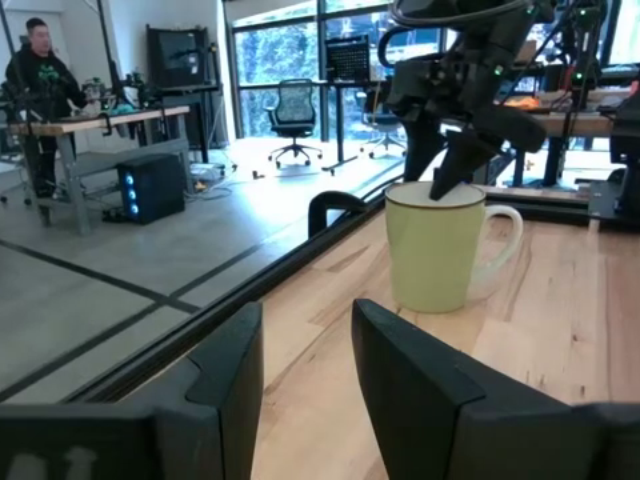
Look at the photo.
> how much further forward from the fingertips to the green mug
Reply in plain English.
Roughly 28.5 cm ahead of the tips.
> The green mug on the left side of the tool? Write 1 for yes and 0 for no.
0
